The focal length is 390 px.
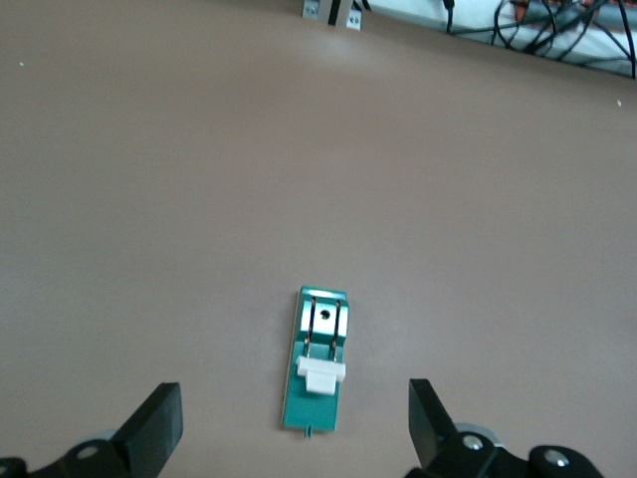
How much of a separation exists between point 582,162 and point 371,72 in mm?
298

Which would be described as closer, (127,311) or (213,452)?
(213,452)

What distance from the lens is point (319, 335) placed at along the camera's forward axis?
32.1cm

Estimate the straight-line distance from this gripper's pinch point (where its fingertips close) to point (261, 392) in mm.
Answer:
193

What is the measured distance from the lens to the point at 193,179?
39.6 centimetres

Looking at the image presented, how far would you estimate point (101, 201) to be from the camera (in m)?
0.372

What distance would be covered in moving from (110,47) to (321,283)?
1.176 feet

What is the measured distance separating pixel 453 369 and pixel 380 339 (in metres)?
0.078

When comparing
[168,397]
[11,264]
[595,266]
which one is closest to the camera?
[168,397]

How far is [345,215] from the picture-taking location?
41.1 centimetres

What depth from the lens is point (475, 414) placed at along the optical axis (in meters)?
0.363

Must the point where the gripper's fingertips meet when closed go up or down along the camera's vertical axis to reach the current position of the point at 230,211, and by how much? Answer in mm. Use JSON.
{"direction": "up", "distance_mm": 94}

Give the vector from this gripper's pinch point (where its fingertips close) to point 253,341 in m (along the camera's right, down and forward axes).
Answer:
(-0.052, 0.027, 0.188)

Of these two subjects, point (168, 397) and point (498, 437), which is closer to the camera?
point (168, 397)

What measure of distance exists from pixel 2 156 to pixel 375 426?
0.436 m

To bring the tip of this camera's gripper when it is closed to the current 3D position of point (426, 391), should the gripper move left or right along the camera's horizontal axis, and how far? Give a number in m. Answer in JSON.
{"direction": "right", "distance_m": 0.047}

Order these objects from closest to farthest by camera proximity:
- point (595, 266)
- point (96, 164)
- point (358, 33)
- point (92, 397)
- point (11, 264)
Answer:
point (92, 397)
point (11, 264)
point (96, 164)
point (595, 266)
point (358, 33)

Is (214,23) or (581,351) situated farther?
(214,23)

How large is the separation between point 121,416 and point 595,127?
651 millimetres

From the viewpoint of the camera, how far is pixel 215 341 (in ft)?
1.138

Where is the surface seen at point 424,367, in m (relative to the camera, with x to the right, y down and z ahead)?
(0.099, 0.120, 0.371)

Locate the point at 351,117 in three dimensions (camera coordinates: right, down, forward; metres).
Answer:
(0.036, -0.150, 0.457)

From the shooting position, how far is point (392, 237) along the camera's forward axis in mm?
413

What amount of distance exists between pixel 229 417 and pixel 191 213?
0.635 ft

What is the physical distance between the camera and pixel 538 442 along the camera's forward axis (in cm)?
36.5

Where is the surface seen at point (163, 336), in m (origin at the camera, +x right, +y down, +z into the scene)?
(-0.140, 0.082, 0.341)

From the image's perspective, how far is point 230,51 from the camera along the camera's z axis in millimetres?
459
